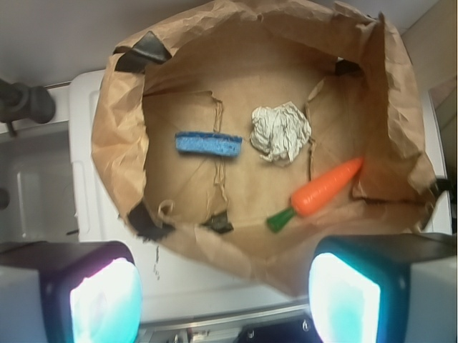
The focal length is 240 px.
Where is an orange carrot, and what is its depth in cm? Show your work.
Location: (317, 193)
Endpoints: (270, 227), (363, 160)
Apparent size = √((363 − 270)² + (227 − 160)²) = 115 px
Physical size ≈ 12.2 cm
Depth = focal length × physical size ÷ apparent size = 240 × 12.2 ÷ 115 = 25.5 cm
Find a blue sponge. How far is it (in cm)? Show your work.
Location: (220, 144)
Endpoints: (175, 140), (240, 146)
Apparent size = √((240 − 175)² + (146 − 140)²) = 65 px
Physical size ≈ 6.6 cm
Depth = focal length × physical size ÷ apparent size = 240 × 6.6 ÷ 65 = 24.4 cm
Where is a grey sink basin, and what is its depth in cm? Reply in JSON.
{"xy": [36, 167], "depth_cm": 33.8}
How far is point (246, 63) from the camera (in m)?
0.264
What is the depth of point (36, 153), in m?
0.328
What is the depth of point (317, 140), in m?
0.267
